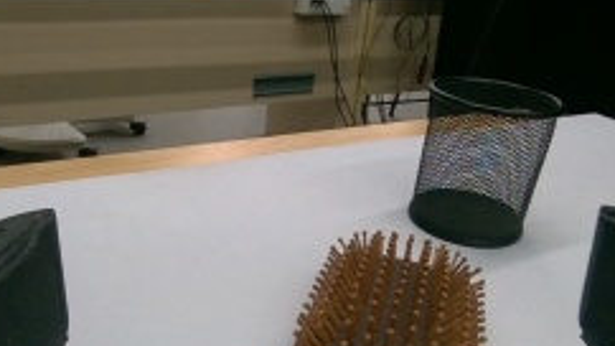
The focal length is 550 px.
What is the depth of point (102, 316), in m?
0.288
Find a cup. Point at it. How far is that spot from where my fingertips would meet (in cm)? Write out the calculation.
Where the fingertips would meet: pixel (309, 232), depth ~ 11.4 cm
Cup: pixel (489, 138), depth ~ 34.8 cm
Ahead = object depth - fingertip depth = 34.8 - 11.4 = 23.4 cm
Right of the fingertips ~ 13.3 cm
Down from the fingertips ~ -4.4 cm
Total distance = sqrt(ahead**2 + right**2 + down**2) = sqrt(23.4**2 + 13.3**2 + (-4.4)**2) = 27.3 cm
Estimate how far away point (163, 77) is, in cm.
151.1
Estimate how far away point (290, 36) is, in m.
1.610
